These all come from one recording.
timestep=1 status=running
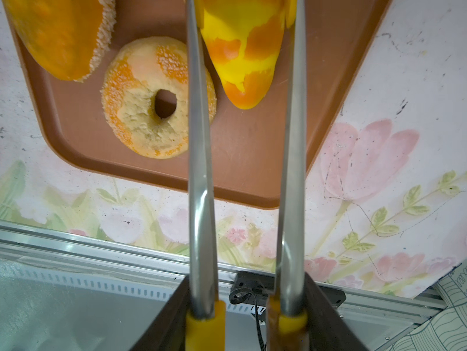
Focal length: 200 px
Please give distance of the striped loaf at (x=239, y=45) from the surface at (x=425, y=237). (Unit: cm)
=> Best guess: 34.8 cm.
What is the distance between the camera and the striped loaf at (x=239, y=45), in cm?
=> It's about 12.8 cm away.
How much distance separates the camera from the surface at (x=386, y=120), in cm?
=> 18.8 cm or so.
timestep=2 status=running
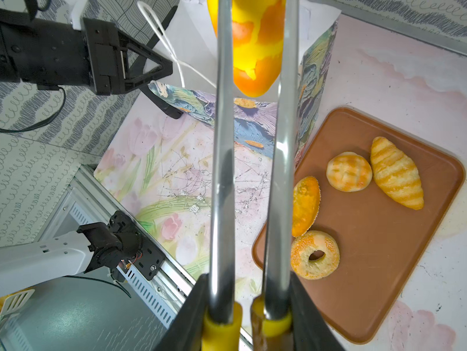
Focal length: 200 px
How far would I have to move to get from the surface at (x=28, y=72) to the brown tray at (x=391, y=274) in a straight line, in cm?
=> It's about 58.8 cm.
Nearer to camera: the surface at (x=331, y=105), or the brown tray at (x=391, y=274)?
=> The nearer one is the brown tray at (x=391, y=274).
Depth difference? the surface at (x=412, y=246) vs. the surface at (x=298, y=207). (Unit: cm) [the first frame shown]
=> It's 20.8 cm farther away.
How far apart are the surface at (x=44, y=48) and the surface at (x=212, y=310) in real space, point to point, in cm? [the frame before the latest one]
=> Looks like 16.4 cm.
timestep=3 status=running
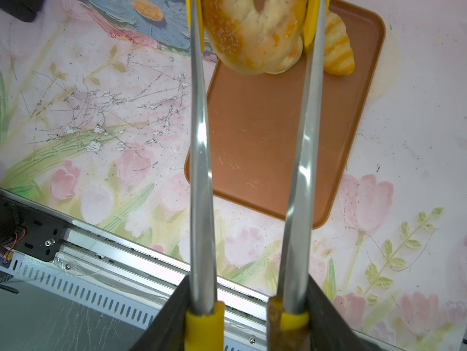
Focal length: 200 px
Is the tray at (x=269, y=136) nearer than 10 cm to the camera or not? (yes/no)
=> No.
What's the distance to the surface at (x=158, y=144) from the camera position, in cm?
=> It's about 36.7 cm away.
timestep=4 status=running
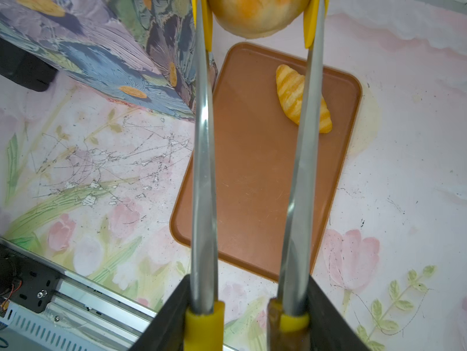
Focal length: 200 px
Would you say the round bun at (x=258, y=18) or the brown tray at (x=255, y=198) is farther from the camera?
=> The brown tray is further away.
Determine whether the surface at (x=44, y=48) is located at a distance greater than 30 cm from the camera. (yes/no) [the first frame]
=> No.
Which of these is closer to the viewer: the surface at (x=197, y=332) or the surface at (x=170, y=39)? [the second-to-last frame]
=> I'd say the surface at (x=197, y=332).
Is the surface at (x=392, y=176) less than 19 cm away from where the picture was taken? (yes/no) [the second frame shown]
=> No.
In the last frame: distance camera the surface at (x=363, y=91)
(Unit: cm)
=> It's 36.2 cm away.
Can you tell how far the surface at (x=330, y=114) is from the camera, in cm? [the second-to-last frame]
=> The surface at (x=330, y=114) sits about 34.6 cm away.
